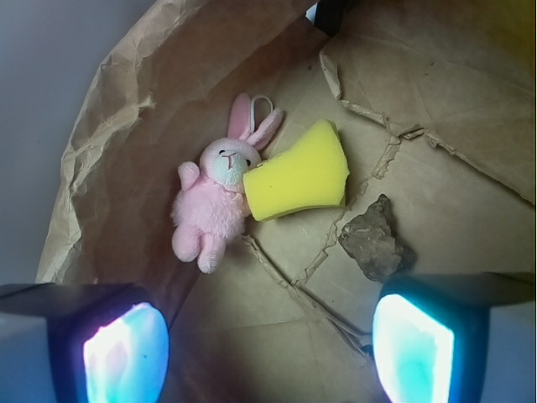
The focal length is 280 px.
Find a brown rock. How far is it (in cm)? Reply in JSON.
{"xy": [376, 243], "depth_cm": 12.0}
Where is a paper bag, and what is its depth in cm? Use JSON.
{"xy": [110, 150], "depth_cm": 11.5}
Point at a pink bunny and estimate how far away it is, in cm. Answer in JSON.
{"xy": [214, 206], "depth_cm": 15.1}
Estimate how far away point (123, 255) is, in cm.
14.4
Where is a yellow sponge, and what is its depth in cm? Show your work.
Location: (303, 171)
Edge pixels: (243, 179), (346, 161)
Size in pixels = √((346 - 243)² + (179 - 161)²) = 105 px
True size ≈ 5.2 cm
Depth = focal length · true size / size in pixels = 280 · 5.2 / 105 = 13.9 cm
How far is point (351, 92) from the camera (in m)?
0.153
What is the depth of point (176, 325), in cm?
18.9
